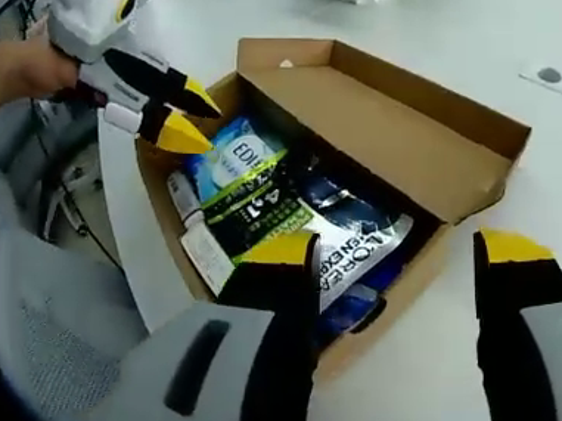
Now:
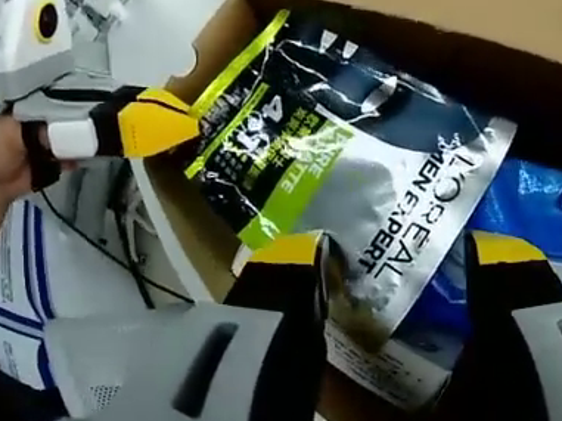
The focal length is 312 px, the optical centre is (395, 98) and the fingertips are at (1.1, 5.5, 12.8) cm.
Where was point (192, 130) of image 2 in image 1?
[203, 149]
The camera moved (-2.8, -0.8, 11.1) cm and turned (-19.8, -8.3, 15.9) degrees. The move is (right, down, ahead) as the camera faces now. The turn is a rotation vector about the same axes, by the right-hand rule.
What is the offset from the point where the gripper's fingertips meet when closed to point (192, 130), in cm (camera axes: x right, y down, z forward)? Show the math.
In image 1: (203, 149)
Lens distortion: too large to triangulate
Depth by eye: about 14.5 cm
Right of the camera: about -11.2 cm
Down from the camera: about 1.8 cm
Offset = (right, down, depth) - fingertips = (-11.2, 1.8, 14.5) - (1.1, 5.5, 12.8) = (-12.3, -3.7, 1.7) cm
Would closing now pinch that exact spot? no
